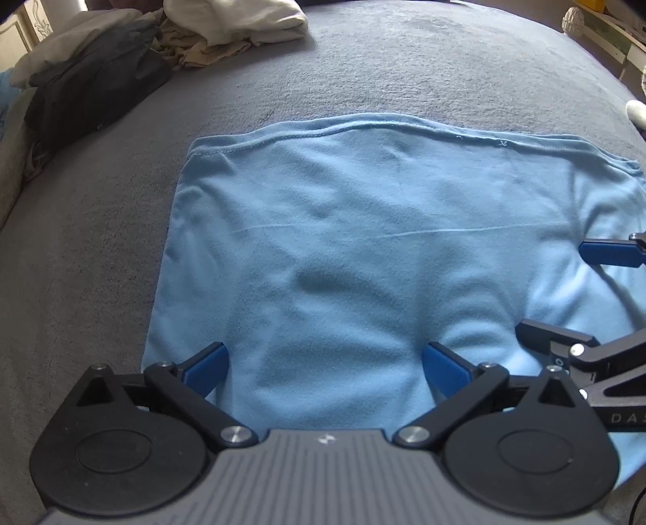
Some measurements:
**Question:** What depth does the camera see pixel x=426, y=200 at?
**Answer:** In camera coordinates, pixel x=426, y=200 has a depth of 6.6 inches.

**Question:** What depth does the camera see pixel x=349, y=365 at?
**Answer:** In camera coordinates, pixel x=349, y=365 has a depth of 5.3 inches.

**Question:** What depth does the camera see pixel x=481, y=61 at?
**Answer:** In camera coordinates, pixel x=481, y=61 has a depth of 11.3 inches.

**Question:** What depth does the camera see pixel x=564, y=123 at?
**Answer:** In camera coordinates, pixel x=564, y=123 has a depth of 8.8 inches.

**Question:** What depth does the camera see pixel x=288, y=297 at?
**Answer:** In camera coordinates, pixel x=288, y=297 has a depth of 5.8 inches.

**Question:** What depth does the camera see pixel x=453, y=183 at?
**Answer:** In camera coordinates, pixel x=453, y=183 has a depth of 6.9 inches.

